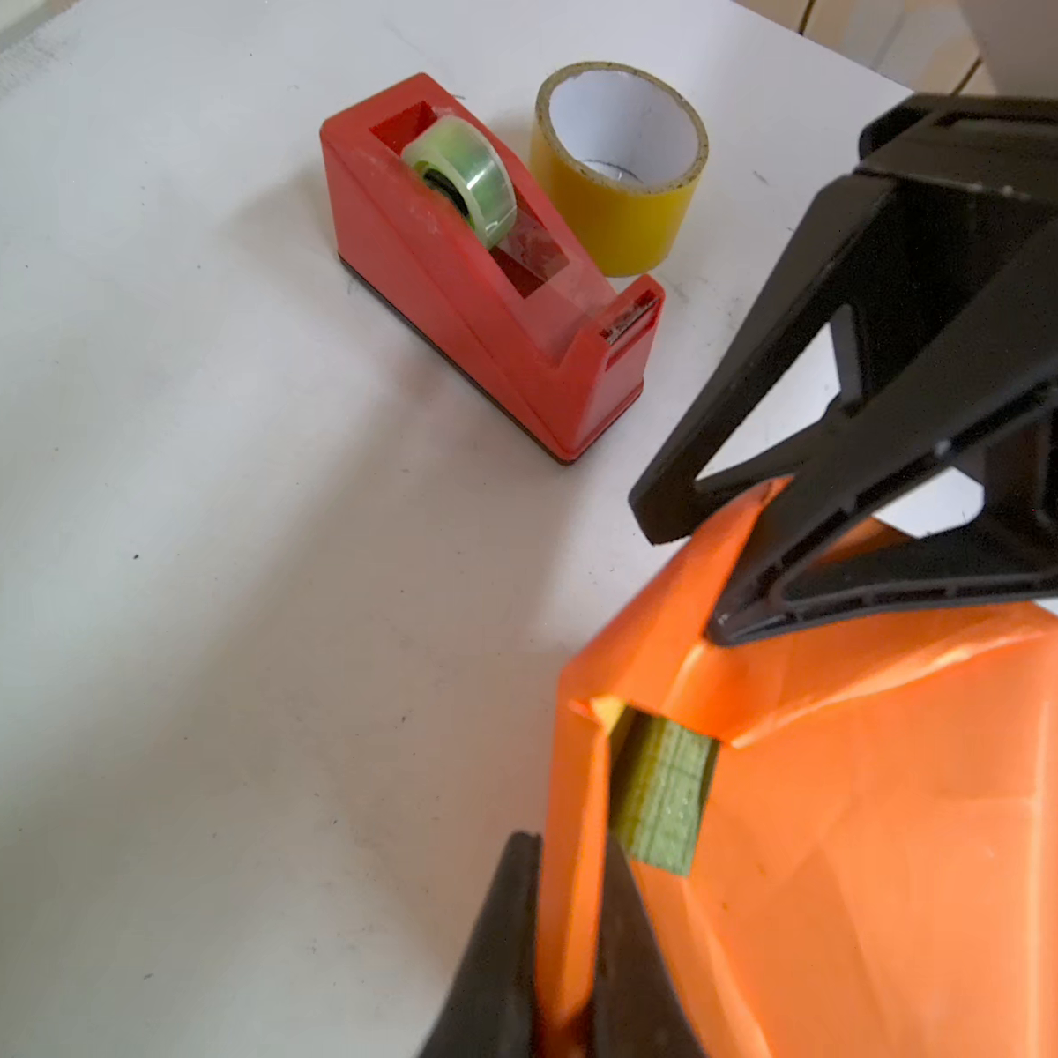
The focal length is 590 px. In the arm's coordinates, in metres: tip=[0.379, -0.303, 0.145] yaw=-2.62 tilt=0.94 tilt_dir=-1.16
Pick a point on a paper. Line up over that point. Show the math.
Paper: pixel (868, 823)
Going straight down, the gripper lands at: (502, 858)
Error right in the image ≈ 0.065 m
Error up in the image ≈ 0.007 m
Image right, in the arm's axes = (cos(yaw), sin(yaw)) = (cos(-2.62), sin(-2.62)) = (-0.867, -0.498)
Image up, in the arm's axes = (-sin(yaw), cos(yaw)) = (0.498, -0.867)
Move = error right × image right + error up × image up = 0.065 × (-0.867, -0.498) + 0.007 × (0.498, -0.867) = (-0.053, -0.038) m
Goal = tip + move = (0.379, -0.303) + (-0.053, -0.038) = (0.326, -0.341) m
Distance to move = √((-0.053)² + (-0.038)²) = 0.065 m
Already lined up (within 0.02 m)? 0.065 ≥ 0.02, so no
